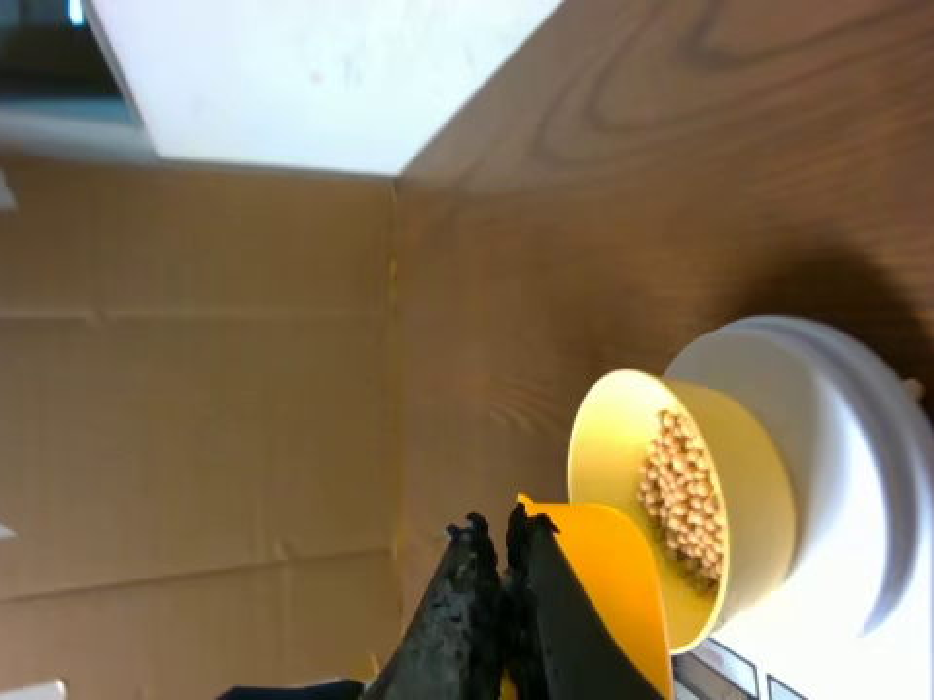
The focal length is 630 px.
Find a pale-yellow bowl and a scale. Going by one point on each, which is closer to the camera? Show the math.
Pale-yellow bowl: pixel (631, 395), depth ≈ 29.8 cm
Scale: pixel (847, 634), depth ≈ 23.4 cm
Comparison: 23.4 < 29.8
Answer: scale
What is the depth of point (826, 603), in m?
0.238
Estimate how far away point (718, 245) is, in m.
0.339
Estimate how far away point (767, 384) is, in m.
0.258
